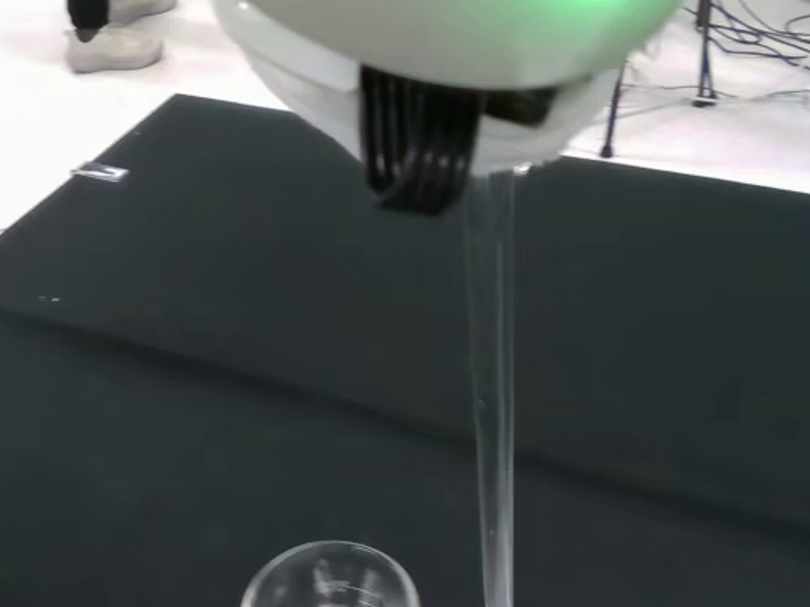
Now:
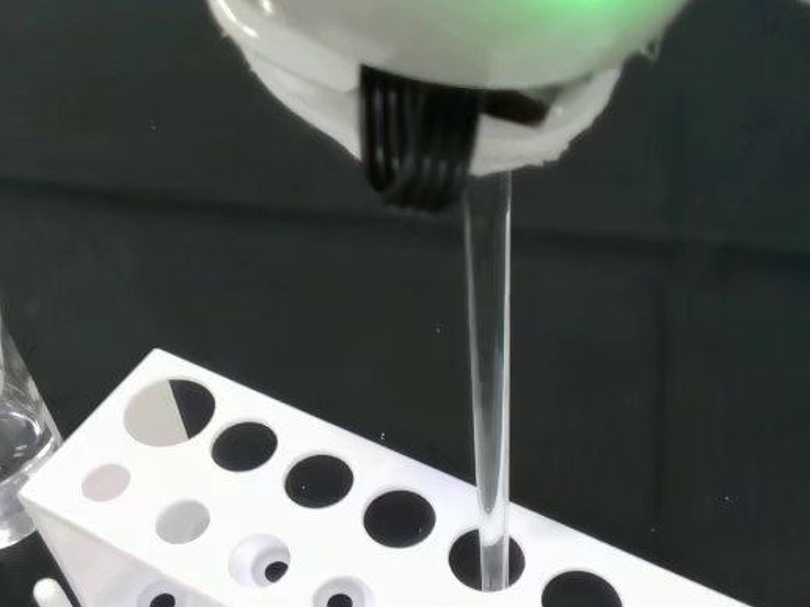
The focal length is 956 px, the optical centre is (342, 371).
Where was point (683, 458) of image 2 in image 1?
out of view
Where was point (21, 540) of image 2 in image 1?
out of view
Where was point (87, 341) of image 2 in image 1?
[422, 588]
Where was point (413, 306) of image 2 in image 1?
out of view
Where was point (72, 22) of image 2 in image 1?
[393, 243]
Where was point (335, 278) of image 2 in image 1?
[668, 562]
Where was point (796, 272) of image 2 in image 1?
out of view
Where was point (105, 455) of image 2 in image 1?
out of view
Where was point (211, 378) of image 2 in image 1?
out of view
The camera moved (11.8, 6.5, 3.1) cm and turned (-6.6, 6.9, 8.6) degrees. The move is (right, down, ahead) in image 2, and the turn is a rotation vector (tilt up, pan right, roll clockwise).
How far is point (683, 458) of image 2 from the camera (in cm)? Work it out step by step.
In image 1: out of view, so can't triangulate
Depth ~ 40.2 cm
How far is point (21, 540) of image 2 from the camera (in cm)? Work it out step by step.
In image 1: out of view, so can't triangulate
Depth ~ 39.6 cm
